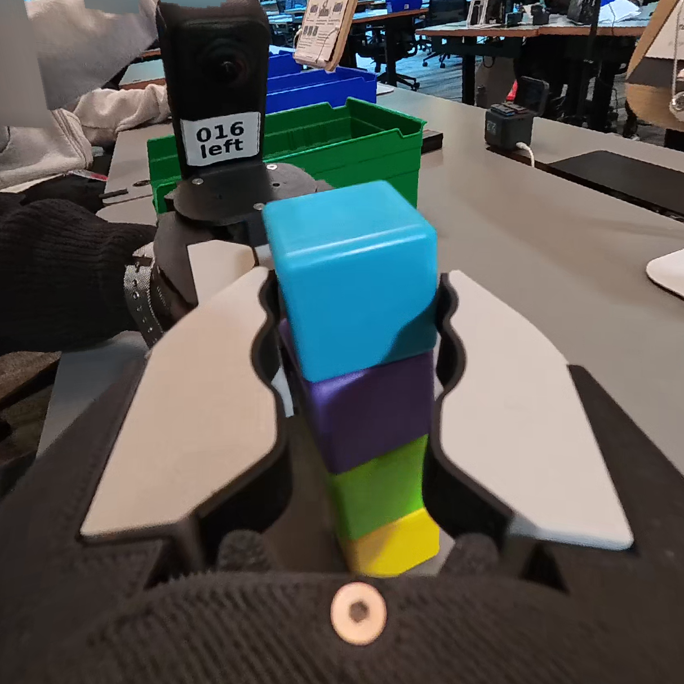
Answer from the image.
How far apart are the surface at x=139, y=432 and the surface at x=454, y=292 in real space, point to point?
Straight line: 0.077 meters.
i need the depth for the surface at x=140, y=294
Roughly 0.298 meters from the viewpoint.
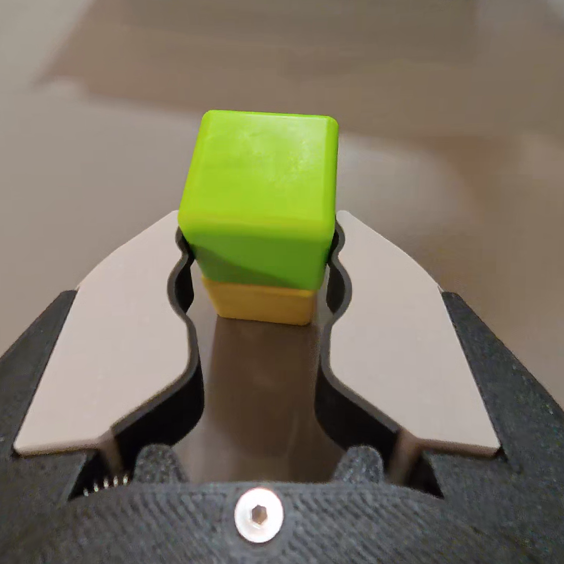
How far apart are the surface at x=465, y=297 and the surface at x=198, y=280 in real space, point to point?
Straight line: 0.121 meters.
i need the depth for the surface at x=300, y=372
Roughly 0.169 meters from the viewpoint.
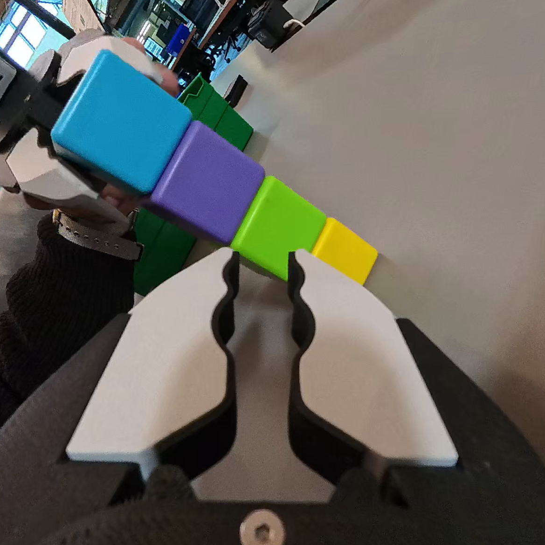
How far apart are the surface at x=98, y=186 and the surface at x=31, y=312 in real space, point to point?
Straight line: 0.189 meters.
i need the depth for the surface at x=98, y=186
Roughly 0.213 meters from the viewpoint.
